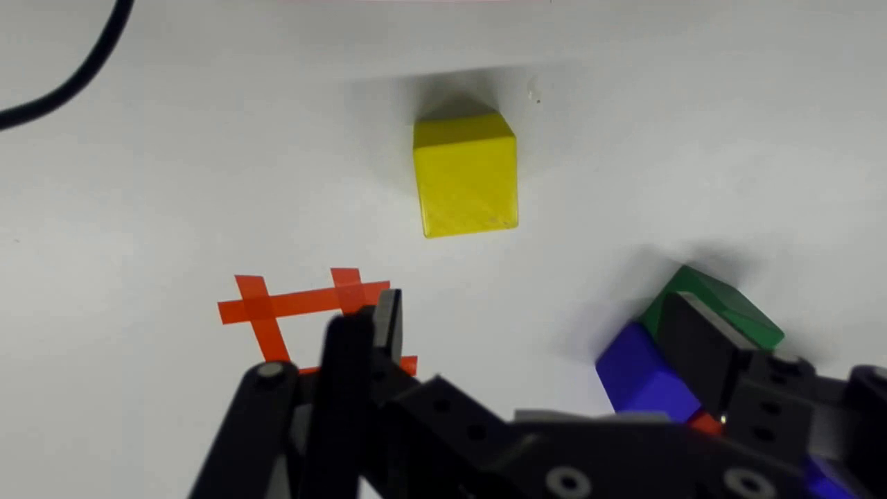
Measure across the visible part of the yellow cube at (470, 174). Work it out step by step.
Actual span ≈ 4.9 cm
Opposite edges: (417, 180), (516, 169)
Span in pixels = √((516 - 417)² + (180 - 169)²) = 100 px
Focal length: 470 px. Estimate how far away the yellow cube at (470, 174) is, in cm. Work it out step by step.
Depth = focal length × actual span / span in pixels = 470 × 4.9 / 100 = 23.0 cm
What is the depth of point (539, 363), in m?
0.359
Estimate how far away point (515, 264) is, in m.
0.317
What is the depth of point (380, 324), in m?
0.135
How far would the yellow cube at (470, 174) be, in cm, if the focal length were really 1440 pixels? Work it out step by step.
Depth = focal length × actual span / span in pixels = 1440 × 4.9 / 100 = 70.6 cm
